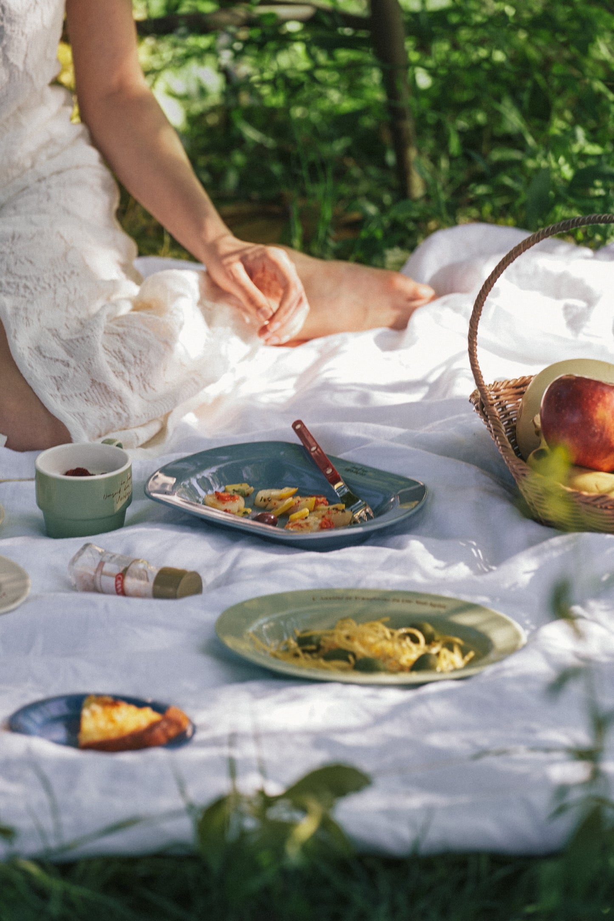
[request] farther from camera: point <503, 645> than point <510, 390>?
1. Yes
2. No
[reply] 2
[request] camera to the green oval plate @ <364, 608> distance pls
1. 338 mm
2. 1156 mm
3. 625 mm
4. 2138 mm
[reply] 2
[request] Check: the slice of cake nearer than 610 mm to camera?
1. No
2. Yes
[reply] 1
